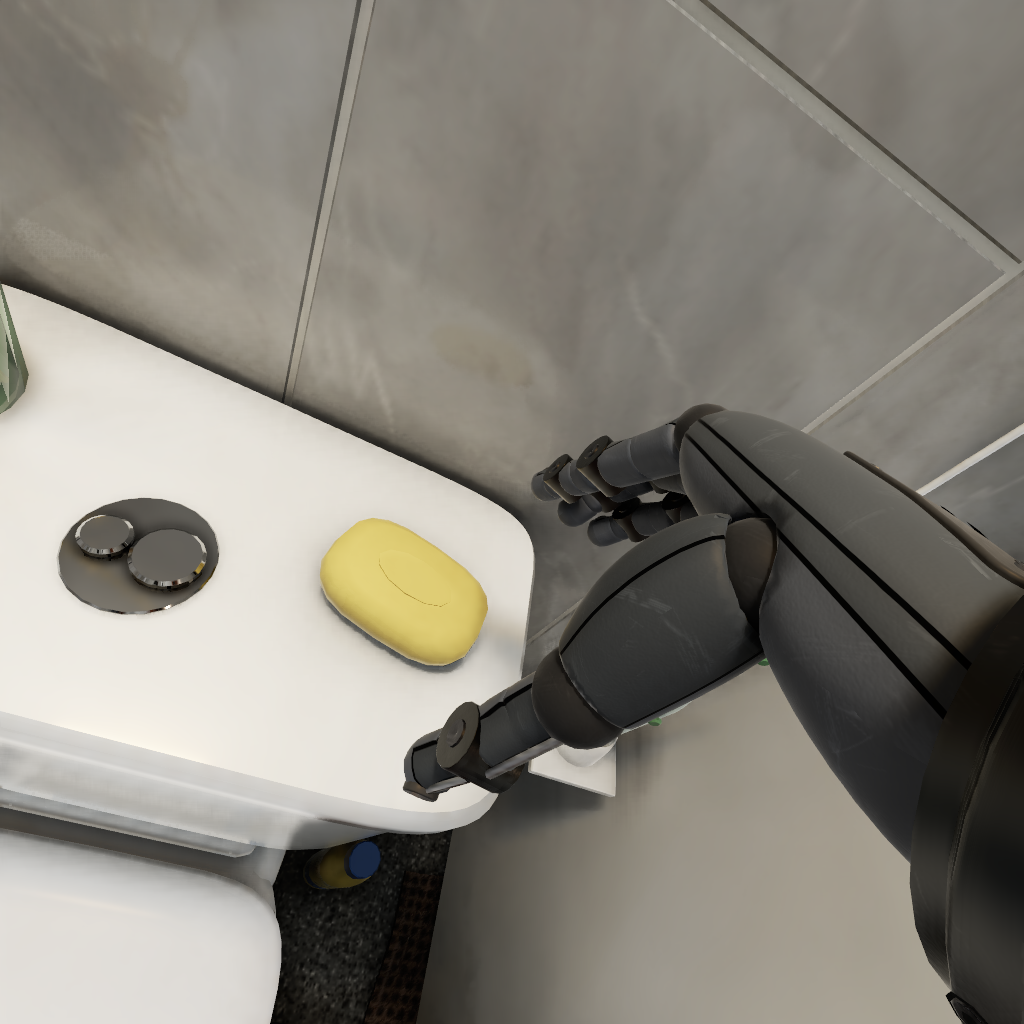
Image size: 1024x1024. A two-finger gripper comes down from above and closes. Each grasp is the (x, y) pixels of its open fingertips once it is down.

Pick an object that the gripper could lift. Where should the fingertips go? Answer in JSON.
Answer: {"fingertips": [[129, 604], [192, 519]]}

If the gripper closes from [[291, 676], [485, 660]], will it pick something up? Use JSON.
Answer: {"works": false, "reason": "slips"}

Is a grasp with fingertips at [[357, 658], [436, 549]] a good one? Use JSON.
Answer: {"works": true}

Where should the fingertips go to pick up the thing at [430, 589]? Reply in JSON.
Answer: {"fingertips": [[319, 551], [471, 655]]}

